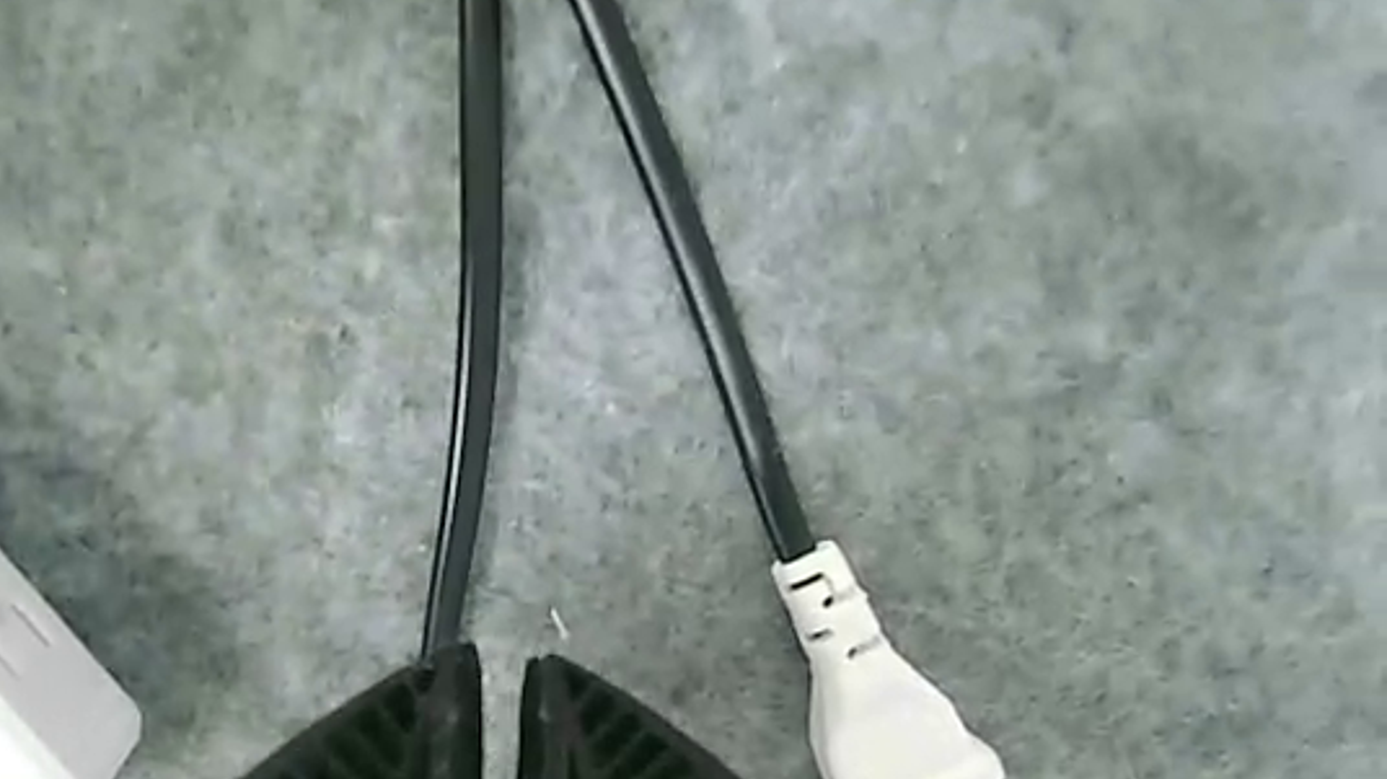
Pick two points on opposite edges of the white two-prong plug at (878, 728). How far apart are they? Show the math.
True size ≈ 1.9 cm
Edge pixels: (821, 773), (934, 686)
Size in the image = sqrt((934 - 821)^2 + (773 - 686)^2) = 143 px
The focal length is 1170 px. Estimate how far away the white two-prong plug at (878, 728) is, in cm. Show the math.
Depth = focal length * true size / size in the image = 1170 * 1.9 / 143 = 15.5 cm
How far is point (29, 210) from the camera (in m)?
0.14
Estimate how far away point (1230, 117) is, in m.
0.16
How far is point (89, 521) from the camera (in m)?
0.15
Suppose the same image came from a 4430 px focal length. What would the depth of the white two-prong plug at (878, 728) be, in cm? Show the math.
Depth = focal length * true size / size in the image = 4430 * 1.9 / 143 = 58.9 cm
